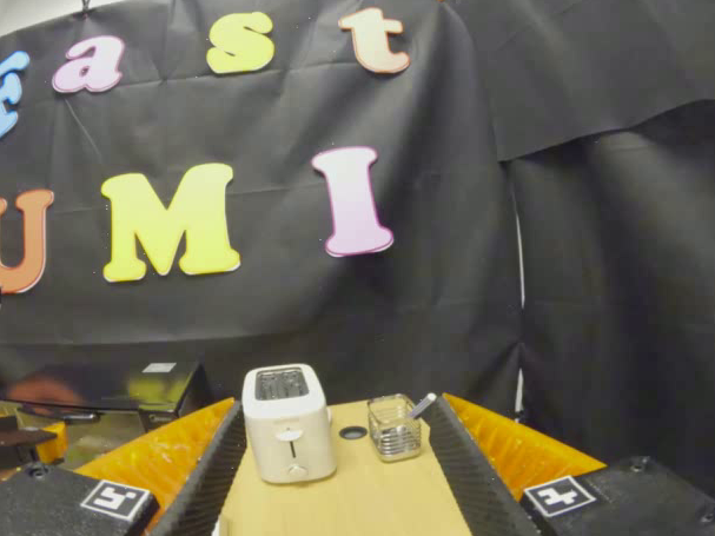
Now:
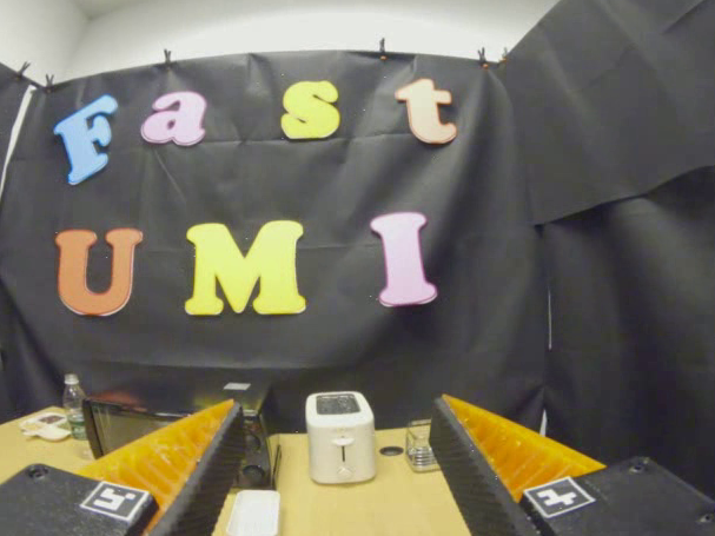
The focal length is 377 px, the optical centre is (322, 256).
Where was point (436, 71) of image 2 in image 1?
[385, 1]
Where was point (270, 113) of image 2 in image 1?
[195, 49]
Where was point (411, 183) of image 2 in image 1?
[358, 116]
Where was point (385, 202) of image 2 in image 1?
[329, 137]
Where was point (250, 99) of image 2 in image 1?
[173, 37]
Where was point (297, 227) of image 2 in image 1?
[226, 170]
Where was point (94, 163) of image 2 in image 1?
[4, 123]
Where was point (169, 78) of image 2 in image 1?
[85, 25]
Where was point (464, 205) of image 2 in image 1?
[420, 140]
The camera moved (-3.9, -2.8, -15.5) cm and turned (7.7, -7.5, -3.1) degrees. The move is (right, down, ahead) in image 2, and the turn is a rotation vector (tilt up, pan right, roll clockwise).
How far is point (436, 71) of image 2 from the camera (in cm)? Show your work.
Match in image 1: (385, 1)
Lens distortion: too large to triangulate
Depth by eye: about 122.2 cm
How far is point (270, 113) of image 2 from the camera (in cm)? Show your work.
Match in image 1: (195, 49)
Lens distortion: too large to triangulate
Depth by eye: about 119.2 cm
